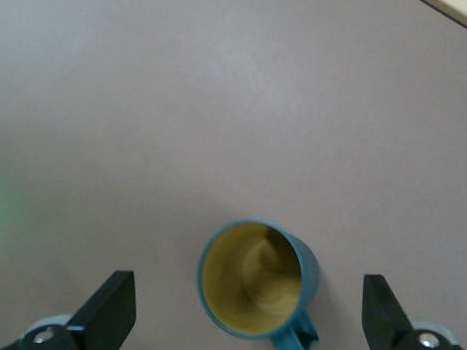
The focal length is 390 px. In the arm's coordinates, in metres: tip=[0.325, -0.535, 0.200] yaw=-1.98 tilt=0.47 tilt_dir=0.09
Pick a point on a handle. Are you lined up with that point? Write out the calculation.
Handle: pixel (294, 340)
Spot straight below the gripper: (307, 286)
Error right in the image ~ -0.005 m
Error up in the image ~ -0.035 m
Image right, in the arm's axes = (cos(yaw), sin(yaw)) = (cos(-1.98), sin(-1.98)) = (-0.398, -0.917)
Image up, in the arm's axes = (-sin(yaw), cos(yaw)) = (0.917, -0.398)
Move = error right * image right + error up * image up = -0.005 * (-0.398, -0.917) + (-0.035) * (0.917, -0.398) = (-0.030, 0.019) m
New position = tip + move = (0.325, -0.535) + (-0.030, 0.019) = (0.295, -0.516) m
Distance to move = sqrt((-0.030)**2 + 0.019**2) = 0.036 m
Lined up (within 0.02 m)? 0.036 >= 0.02, so no
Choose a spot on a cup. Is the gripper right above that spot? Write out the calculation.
Cup: pixel (258, 274)
Spot straight below the gripper: (307, 286)
Error right in the image ~ -0.055 m
Error up in the image ~ 0.010 m
Image right, in the arm's axes = (cos(yaw), sin(yaw)) = (cos(-1.98), sin(-1.98)) = (-0.398, -0.917)
Image up, in the arm's axes = (-sin(yaw), cos(yaw)) = (0.917, -0.398)
Move = error right * image right + error up * image up = -0.055 * (-0.398, -0.917) + 0.010 * (0.917, -0.398) = (0.031, 0.046) m
New position = tip + move = (0.325, -0.535) + (0.031, 0.046) = (0.356, -0.489) m
Distance to move = sqrt(0.031**2 + 0.046**2) = 0.055 m
Lined up (within 0.02 m)? 0.055 >= 0.02, so no
